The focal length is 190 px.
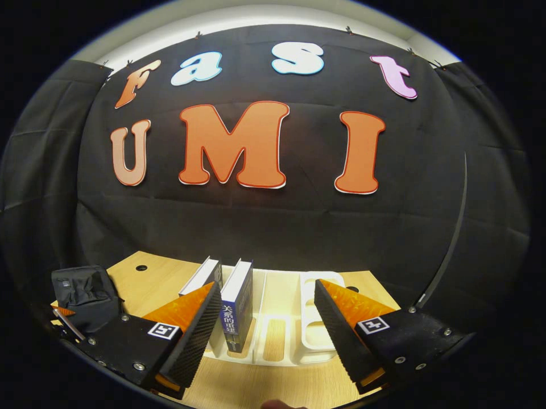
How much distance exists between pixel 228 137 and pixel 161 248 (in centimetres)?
61.7

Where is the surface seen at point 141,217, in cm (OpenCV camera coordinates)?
(-57.8, 6.0, 65.5)

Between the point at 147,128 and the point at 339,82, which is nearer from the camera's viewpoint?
the point at 339,82

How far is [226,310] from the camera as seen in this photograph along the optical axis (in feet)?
0.758

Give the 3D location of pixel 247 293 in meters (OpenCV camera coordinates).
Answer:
(-0.050, 0.208, 0.334)

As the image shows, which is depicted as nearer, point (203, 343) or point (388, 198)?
point (203, 343)

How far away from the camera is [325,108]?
19.17 inches

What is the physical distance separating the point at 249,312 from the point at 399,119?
825mm

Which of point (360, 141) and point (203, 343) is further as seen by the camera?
point (360, 141)

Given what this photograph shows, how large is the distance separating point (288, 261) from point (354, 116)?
24.72 inches

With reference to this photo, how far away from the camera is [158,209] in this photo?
0.635 meters

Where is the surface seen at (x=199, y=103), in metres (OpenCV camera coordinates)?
(-0.246, -0.401, 0.503)

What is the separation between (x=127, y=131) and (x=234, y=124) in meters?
0.500

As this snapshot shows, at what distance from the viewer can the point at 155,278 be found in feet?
1.798

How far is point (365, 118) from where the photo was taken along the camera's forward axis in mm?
483

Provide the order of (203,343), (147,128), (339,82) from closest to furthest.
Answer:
(203,343) → (339,82) → (147,128)

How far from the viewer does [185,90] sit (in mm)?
489

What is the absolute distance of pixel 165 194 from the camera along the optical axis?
0.612 m

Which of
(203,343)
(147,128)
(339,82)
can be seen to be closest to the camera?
(203,343)

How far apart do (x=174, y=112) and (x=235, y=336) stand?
764 mm

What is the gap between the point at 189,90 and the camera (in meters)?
0.489

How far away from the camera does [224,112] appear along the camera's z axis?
1.674ft

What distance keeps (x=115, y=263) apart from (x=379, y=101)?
1.565 meters
